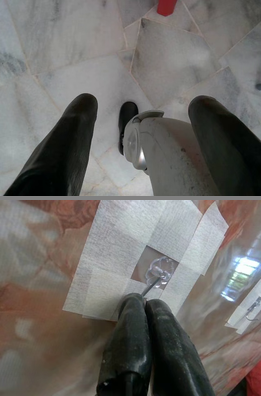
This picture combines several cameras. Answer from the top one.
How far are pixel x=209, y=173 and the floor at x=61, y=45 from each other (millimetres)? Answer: 641 millimetres.
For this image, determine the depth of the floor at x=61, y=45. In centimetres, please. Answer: 60.3 centimetres.
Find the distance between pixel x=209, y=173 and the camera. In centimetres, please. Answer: 8.6 centimetres.
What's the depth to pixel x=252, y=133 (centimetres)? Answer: 6.8 centimetres.
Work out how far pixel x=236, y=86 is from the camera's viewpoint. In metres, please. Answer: 0.655 metres.
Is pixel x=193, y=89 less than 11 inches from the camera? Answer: No.
